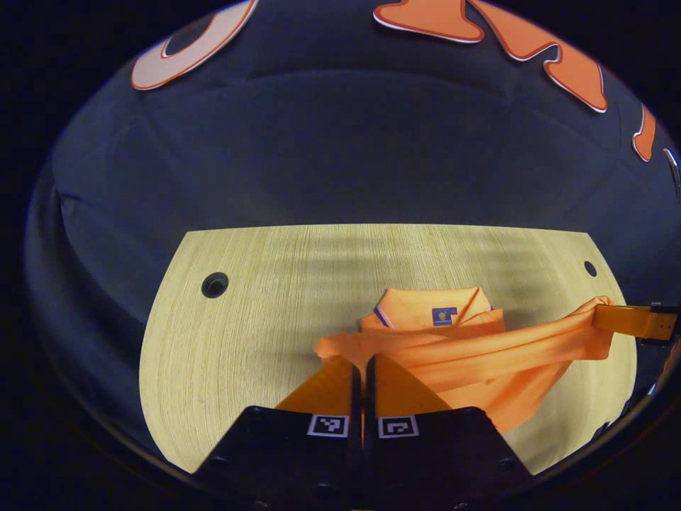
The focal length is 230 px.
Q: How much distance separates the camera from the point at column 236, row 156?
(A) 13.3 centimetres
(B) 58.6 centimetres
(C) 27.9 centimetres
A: C
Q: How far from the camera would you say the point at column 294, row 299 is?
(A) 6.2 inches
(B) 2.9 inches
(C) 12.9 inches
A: C
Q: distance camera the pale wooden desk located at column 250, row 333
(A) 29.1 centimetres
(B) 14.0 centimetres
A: A
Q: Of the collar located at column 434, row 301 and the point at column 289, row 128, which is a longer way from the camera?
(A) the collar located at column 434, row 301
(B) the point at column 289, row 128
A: A
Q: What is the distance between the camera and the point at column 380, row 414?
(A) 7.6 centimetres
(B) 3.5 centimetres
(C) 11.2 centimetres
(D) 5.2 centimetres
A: A
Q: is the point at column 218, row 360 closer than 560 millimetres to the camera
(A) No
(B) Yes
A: B
